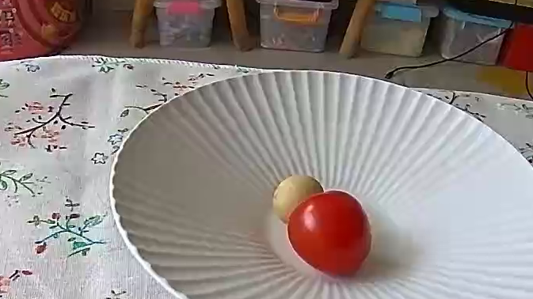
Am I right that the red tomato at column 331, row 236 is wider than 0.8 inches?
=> yes
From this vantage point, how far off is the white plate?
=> 10.3 inches.
